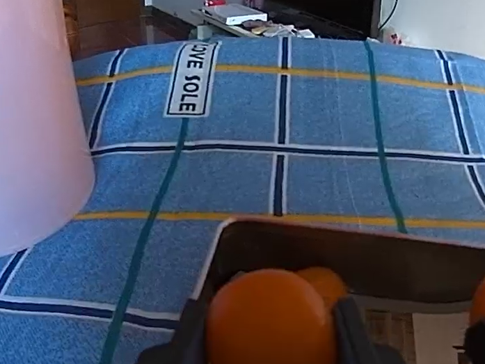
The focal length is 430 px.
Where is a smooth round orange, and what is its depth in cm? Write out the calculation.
Location: (268, 326)
Opposite edges: (208, 355), (332, 325)
Span in the image = √((332 − 208)² + (355 − 325)²) = 128 px
Real span ≈ 3.3 cm
Distance = focal length × real span ÷ span in the image = 430 × 3.3 ÷ 128 = 11.1 cm
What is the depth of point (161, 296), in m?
0.207
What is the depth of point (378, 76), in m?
0.357
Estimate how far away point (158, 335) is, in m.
0.188
